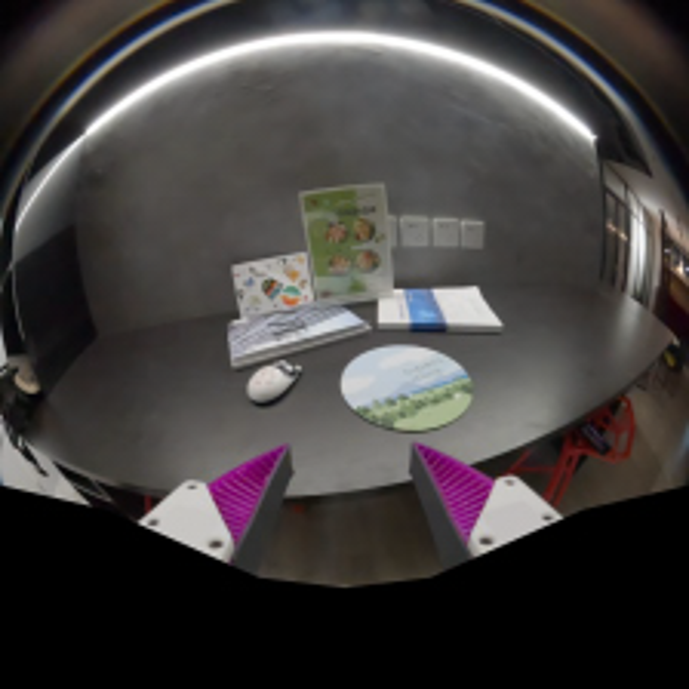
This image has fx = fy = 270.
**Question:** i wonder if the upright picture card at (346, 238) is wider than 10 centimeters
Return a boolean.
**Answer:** true

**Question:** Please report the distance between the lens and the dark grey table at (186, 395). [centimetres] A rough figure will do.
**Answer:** 43 centimeters

